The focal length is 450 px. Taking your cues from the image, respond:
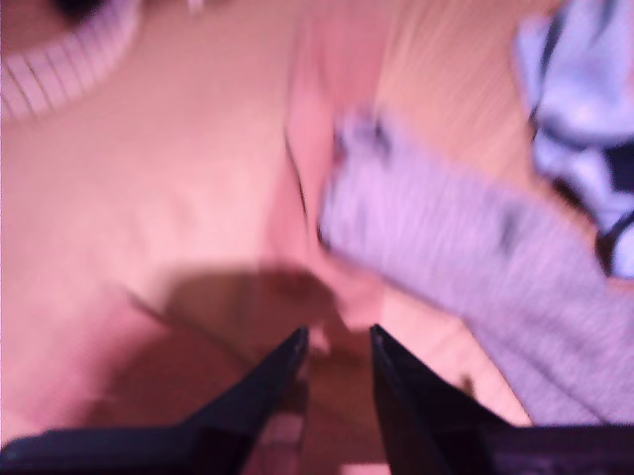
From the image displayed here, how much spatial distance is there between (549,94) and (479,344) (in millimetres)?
175

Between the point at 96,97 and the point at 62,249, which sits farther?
the point at 96,97

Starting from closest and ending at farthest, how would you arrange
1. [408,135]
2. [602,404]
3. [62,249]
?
[602,404] → [62,249] → [408,135]

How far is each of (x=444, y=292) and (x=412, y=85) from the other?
157 millimetres

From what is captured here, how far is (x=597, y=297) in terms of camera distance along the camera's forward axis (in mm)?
236

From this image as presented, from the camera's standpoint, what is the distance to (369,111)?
312 millimetres

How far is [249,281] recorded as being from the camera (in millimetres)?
261

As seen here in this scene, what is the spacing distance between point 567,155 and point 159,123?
26.4cm

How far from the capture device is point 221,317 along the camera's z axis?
0.252 metres

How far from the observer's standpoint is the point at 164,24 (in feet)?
1.154

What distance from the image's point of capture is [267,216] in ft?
0.915

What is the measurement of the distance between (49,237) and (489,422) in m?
0.279

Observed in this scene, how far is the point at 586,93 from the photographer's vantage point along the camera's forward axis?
0.935 ft

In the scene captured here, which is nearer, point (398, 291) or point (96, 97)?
point (398, 291)

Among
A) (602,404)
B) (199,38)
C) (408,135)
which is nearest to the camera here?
(602,404)

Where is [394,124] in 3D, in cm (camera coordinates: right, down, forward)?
(4.8, -8.1, 30.6)

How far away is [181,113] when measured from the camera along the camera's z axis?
1.030 feet

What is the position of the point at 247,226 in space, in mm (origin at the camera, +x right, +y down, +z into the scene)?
(-47, -10, 276)

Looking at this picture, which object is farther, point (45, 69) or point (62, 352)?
point (45, 69)

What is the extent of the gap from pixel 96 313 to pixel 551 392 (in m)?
0.247

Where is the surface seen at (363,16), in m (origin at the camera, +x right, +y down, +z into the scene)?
(0.031, -0.177, 0.352)

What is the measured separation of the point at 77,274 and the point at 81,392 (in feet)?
0.243

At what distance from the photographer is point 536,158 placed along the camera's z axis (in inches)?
11.32
